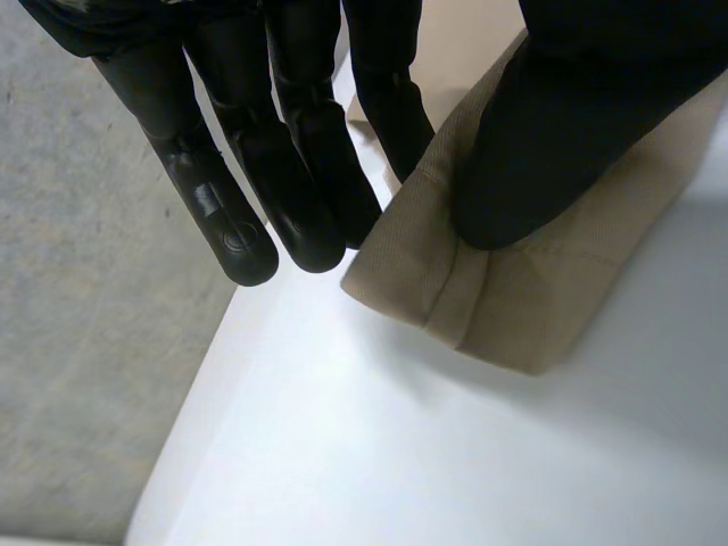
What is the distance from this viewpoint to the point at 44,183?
0.423m

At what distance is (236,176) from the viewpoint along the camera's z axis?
49.9cm

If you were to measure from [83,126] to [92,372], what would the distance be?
24.8 cm

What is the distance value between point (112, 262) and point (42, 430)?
0.185m

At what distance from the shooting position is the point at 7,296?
16.64 inches

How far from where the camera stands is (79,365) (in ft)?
1.496

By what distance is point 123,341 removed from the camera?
47.1 centimetres

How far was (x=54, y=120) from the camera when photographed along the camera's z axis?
419mm

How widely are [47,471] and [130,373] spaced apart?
124 millimetres

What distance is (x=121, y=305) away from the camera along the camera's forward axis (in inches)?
18.32

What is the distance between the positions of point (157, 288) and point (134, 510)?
25.2 centimetres

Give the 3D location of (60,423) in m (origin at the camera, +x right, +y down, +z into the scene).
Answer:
(-0.314, 0.152, 0.456)

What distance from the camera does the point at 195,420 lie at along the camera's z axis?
432 millimetres

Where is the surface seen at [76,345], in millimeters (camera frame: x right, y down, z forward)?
(-295, 70, 453)

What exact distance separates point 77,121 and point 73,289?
16.5cm

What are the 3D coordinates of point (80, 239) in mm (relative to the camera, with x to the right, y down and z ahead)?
(-284, -37, 441)

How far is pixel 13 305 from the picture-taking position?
0.425 meters

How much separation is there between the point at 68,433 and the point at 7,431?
0.052m
